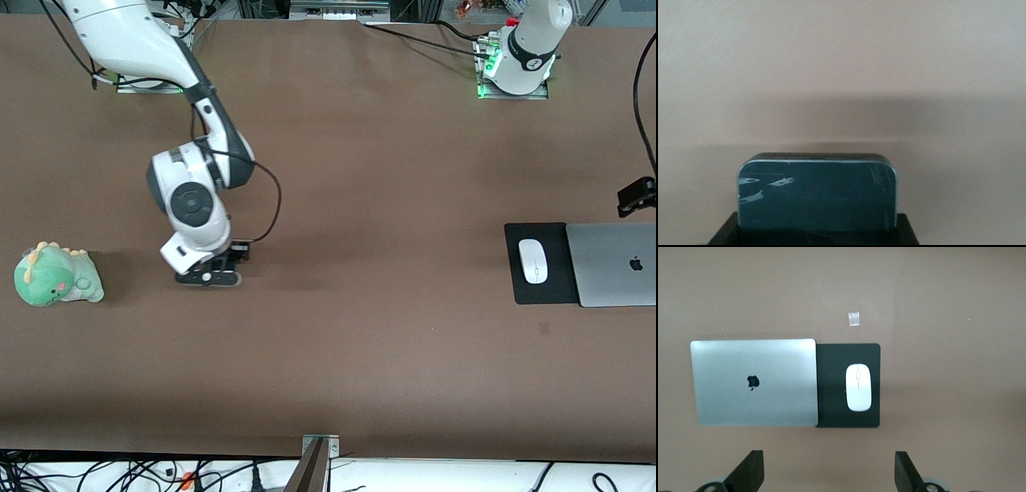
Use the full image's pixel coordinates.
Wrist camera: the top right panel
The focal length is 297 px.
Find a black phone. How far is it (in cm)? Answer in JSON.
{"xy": [818, 193], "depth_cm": 13.5}
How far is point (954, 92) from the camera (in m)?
0.215
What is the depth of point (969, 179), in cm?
22.7
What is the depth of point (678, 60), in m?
0.192
